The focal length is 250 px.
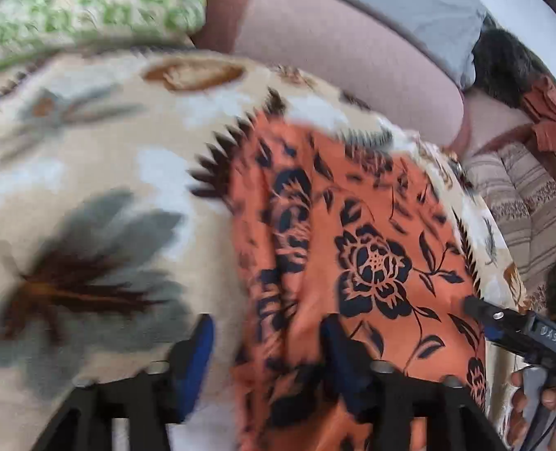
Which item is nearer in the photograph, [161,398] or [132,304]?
[161,398]

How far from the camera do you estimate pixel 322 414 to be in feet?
0.27

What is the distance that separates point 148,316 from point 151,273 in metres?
0.03

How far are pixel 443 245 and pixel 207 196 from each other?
0.22 m

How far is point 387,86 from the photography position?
480 mm

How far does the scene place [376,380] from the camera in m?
0.07

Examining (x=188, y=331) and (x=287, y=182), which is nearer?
(x=188, y=331)

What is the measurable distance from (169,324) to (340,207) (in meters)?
0.13

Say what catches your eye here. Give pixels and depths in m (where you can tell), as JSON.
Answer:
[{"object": "pinkish bolster", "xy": [350, 51], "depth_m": 0.427}, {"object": "cream blanket", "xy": [104, 169], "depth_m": 0.161}, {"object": "orange cloth", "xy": [359, 227], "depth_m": 0.166}, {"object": "green-and-white patterned pillow", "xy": [75, 19]}]

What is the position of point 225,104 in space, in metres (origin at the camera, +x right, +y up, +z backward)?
(-0.059, 0.144, -0.269)

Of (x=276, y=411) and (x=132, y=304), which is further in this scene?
(x=132, y=304)

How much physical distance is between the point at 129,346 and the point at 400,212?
0.23 metres

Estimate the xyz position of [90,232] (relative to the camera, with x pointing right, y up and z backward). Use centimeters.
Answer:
(-12.2, -0.1, -13.2)

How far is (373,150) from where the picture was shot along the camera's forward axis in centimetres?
35.2

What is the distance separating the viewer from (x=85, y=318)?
104 millimetres

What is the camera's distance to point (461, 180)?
0.52m

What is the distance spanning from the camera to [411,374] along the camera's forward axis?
120 millimetres

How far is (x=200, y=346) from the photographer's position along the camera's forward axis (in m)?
0.09
